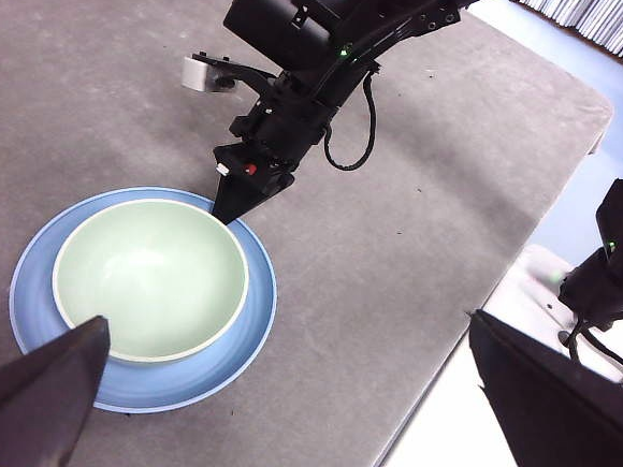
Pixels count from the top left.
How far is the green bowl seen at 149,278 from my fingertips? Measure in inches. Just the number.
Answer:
12.5
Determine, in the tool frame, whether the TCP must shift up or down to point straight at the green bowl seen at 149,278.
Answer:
down
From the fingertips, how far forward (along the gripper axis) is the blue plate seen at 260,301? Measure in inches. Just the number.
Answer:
10.0
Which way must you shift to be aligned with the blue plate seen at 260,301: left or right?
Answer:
left
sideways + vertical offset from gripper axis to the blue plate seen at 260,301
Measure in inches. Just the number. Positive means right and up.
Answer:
(-1.1, -5.7)
